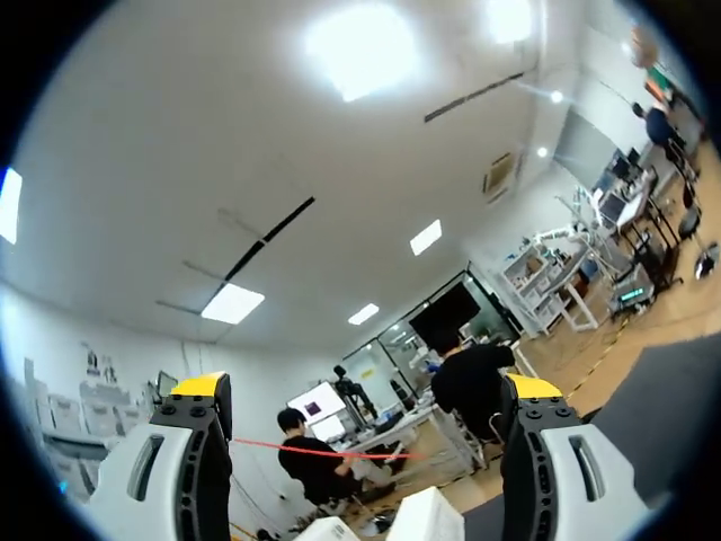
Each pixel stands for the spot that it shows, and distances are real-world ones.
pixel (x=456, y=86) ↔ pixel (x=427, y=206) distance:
169 centimetres
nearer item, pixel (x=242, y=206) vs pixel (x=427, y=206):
pixel (x=242, y=206)
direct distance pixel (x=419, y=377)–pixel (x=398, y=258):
341 centimetres
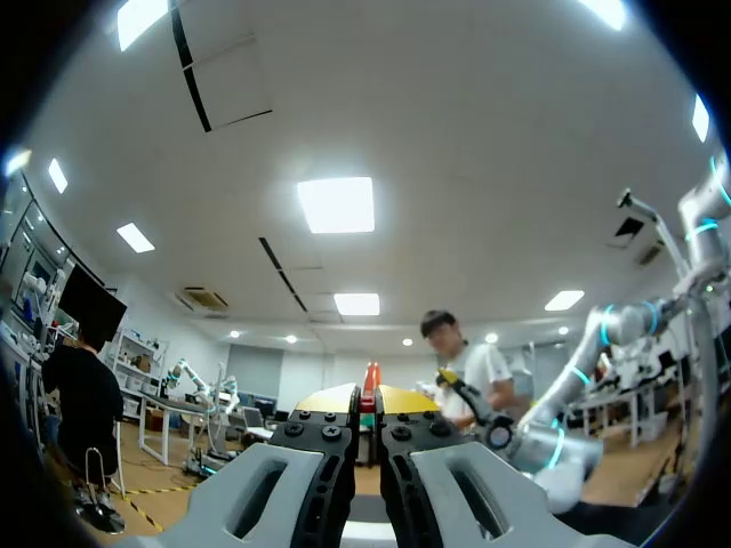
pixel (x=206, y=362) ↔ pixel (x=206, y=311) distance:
170 centimetres
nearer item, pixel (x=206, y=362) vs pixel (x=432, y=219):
pixel (x=432, y=219)
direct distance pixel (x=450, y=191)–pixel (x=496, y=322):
328 centimetres
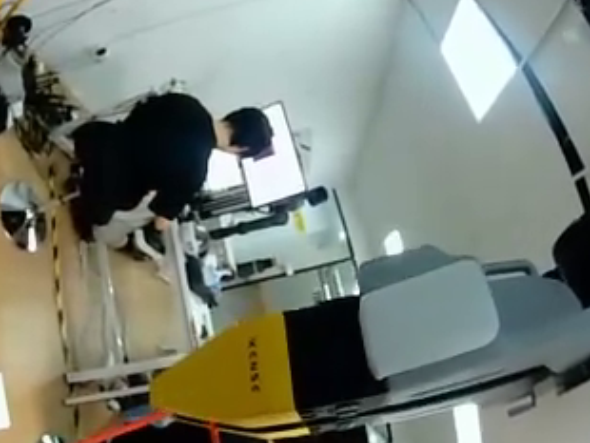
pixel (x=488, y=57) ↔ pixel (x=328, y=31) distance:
138 centimetres
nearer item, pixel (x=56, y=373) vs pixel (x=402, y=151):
pixel (x=56, y=373)
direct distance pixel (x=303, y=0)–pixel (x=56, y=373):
282 centimetres
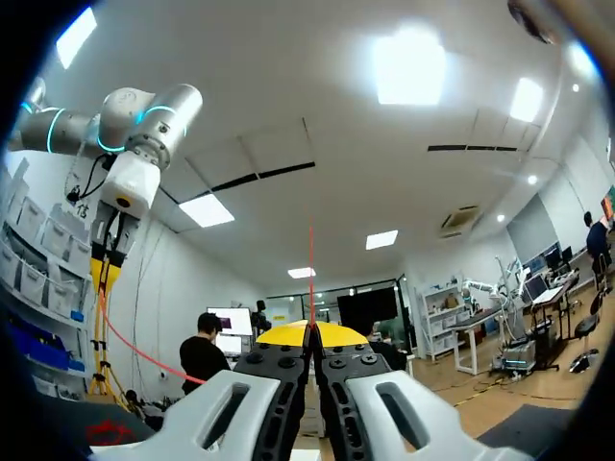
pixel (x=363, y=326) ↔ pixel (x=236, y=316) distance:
157 centimetres
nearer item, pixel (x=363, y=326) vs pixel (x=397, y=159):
pixel (x=363, y=326)
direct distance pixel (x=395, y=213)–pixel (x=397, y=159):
113 centimetres
